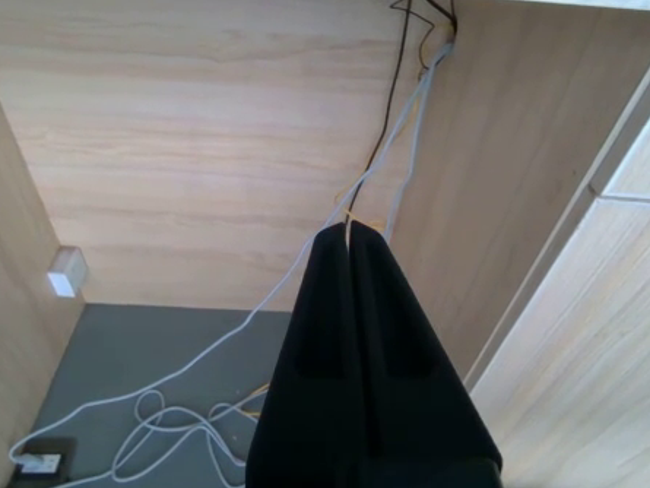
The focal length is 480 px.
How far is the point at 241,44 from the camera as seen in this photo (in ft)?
2.415

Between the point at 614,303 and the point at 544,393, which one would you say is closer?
the point at 614,303

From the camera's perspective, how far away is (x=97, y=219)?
0.977m

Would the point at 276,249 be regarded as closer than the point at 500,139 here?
No

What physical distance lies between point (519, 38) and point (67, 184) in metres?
0.804

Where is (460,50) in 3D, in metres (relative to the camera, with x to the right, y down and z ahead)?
(0.177, -0.252, 0.649)

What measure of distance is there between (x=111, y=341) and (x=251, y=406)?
14.18 inches

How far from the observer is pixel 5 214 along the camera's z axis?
832mm

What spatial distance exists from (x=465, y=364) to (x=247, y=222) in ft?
1.823

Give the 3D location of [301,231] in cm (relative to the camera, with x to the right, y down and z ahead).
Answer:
(-4.9, -2.3, 100.3)

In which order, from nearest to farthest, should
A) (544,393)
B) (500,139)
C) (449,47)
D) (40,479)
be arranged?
(500,139) < (544,393) < (449,47) < (40,479)

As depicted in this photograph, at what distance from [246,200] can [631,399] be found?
684 mm

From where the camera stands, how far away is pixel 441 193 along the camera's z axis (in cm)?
68.7

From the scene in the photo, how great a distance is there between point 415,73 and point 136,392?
2.738 ft

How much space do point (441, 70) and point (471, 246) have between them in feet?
0.932

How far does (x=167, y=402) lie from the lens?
3.329ft

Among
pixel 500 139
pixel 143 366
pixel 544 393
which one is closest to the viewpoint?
pixel 500 139

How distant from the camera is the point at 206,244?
1.026m

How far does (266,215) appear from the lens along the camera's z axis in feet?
3.190

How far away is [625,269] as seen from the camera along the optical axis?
42.0cm

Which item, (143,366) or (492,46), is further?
(143,366)

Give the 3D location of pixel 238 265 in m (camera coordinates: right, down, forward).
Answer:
(-0.191, 0.049, 1.072)

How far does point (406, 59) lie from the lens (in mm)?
733
